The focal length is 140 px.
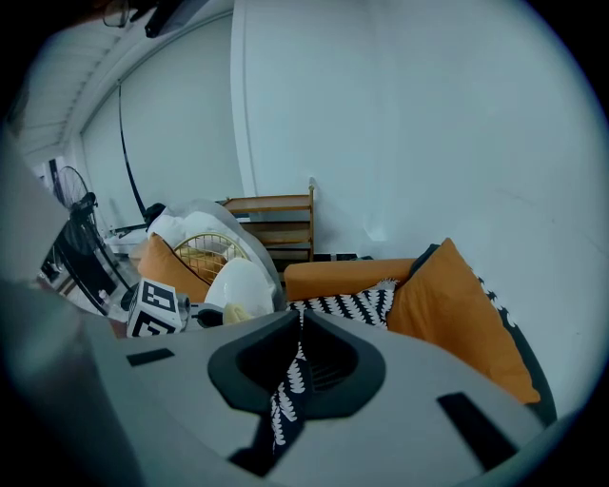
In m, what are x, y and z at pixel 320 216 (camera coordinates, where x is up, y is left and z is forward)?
(0.204, -0.127, 1.209)

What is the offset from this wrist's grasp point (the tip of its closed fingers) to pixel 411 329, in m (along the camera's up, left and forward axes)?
(-0.237, -0.352, 0.254)

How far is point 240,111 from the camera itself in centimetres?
76.5

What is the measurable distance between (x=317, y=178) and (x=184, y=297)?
1.062 meters

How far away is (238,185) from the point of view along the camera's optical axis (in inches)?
48.25

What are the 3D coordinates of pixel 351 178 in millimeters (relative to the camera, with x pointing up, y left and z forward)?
(473, -353, 1021)

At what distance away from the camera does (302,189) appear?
1.090m

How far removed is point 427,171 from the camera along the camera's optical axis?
21.36 inches

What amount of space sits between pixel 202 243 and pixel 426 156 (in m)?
1.159

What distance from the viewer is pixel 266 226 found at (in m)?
1.146

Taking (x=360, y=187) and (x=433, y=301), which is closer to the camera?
(x=433, y=301)

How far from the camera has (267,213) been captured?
1192 mm

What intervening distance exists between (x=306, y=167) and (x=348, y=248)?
2.726ft

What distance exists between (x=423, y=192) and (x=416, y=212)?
12.1 centimetres

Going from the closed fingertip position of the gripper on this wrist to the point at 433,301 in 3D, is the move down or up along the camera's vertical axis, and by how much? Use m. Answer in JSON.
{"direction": "down", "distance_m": 0.132}

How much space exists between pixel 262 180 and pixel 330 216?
63.1 cm

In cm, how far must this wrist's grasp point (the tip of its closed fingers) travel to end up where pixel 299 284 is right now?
50.0

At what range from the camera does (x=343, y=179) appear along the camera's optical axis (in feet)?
3.375

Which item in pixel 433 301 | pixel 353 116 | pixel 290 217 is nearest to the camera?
pixel 433 301

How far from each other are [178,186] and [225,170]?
26.31 inches

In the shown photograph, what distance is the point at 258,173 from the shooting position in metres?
1.022

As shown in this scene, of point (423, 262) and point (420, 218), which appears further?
point (420, 218)

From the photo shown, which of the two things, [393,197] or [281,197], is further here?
[281,197]

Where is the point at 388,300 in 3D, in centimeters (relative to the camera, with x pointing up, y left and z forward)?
(-23.7, -33.1, 50.2)

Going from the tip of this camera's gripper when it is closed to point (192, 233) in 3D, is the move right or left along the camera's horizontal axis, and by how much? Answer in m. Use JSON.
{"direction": "left", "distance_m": 0.476}

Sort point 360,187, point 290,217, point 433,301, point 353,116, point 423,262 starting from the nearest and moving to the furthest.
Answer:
point 433,301 → point 423,262 → point 353,116 → point 360,187 → point 290,217

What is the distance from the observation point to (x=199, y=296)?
0.405 meters
